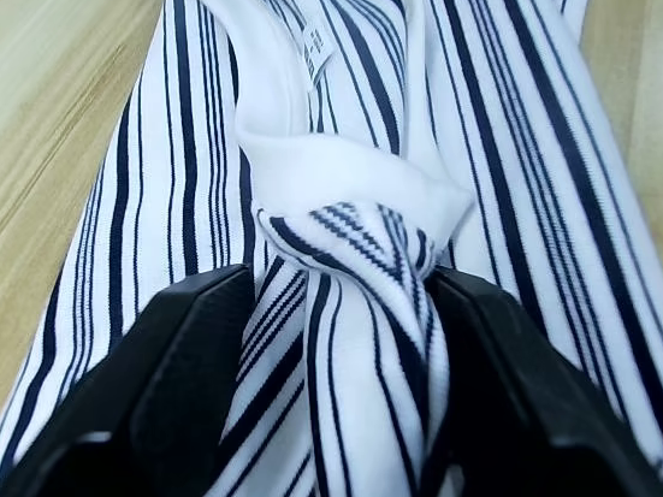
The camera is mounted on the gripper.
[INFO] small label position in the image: [317, 49]
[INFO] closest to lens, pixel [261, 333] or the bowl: no bowl visible
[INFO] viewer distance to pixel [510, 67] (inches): 4.7
